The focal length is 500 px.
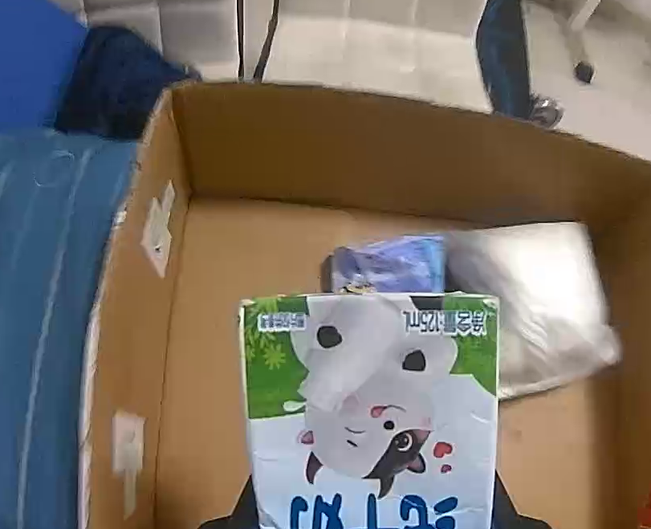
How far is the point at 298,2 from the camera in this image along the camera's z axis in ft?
2.766

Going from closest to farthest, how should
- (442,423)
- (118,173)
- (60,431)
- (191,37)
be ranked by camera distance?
(442,423), (60,431), (118,173), (191,37)

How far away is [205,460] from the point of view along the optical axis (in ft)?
0.874

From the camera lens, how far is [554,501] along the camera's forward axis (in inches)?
10.73

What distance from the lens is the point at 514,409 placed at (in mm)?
297

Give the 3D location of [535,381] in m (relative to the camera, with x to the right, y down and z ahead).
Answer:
(0.131, 0.071, 0.284)

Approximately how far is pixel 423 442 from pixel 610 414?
298mm

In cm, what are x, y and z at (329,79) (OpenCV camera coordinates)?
(0.2, -34.4, 87.5)

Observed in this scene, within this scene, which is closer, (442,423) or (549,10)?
(442,423)

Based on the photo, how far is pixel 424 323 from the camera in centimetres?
8.7

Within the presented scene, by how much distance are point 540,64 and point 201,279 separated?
177.6cm

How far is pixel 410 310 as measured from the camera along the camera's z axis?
0.087m

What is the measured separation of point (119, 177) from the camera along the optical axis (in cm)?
34.5

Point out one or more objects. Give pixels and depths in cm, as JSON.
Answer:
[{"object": "milk carton", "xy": [372, 476], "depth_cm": 8.5}]

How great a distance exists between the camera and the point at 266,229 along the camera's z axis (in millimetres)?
332

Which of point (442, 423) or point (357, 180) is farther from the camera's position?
point (357, 180)

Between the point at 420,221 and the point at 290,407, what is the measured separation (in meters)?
0.276

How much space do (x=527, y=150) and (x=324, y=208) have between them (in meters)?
0.140
